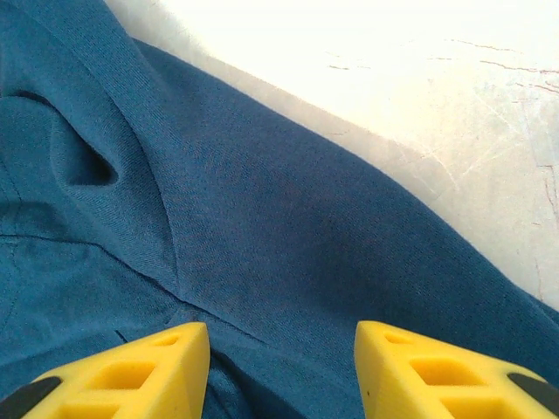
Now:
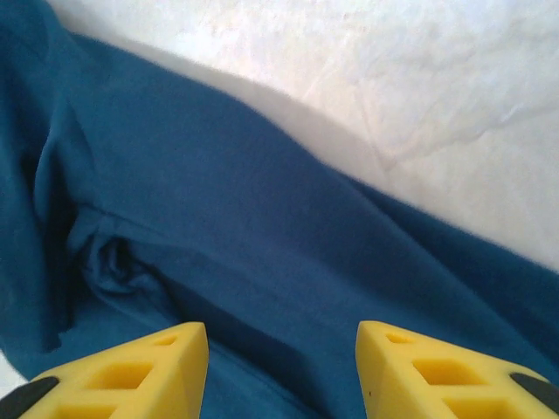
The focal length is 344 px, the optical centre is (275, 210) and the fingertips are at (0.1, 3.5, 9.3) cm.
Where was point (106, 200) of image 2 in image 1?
[182, 285]
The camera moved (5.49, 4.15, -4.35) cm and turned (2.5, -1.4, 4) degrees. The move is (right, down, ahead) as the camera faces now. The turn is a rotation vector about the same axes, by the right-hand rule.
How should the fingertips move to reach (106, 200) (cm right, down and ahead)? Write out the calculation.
Same point in image 1: (182, 285)
Lens distortion: small
With the camera's turn undone = (182, 285) rotated by (-2.5, 1.4, -4) degrees = (196, 306)
Parallax in y = 306 − 200 = 106 px
Pixels from centre = 306 − 210 = 96 px
Depth = (focal length × move down − pixels from centre × move ahead) ÷ parallax = (344 × 4.15 − 96 × (-4.35)) ÷ 106 = (1427.6 − (-417.6)) ÷ 106 = 1845.2 ÷ 106 = 17.4 cm
Right of the camera = (x − centre x) × depth ÷ focal length = (106 − 275) × 17.4 ÷ 344 = -8.5 cm
Down from the camera = (y − centre y) × depth ÷ focal length = (200 − 210) × 17.4 ÷ 344 = -0.5 cm
Offset = (right, down, depth) − fingertips = (-8.5, -0.5, 17.4) − (0.1, 3.5, 9.3) = (-8.6, -4.0, 8.1) cm
Would the fingertips close on that exact spot? no
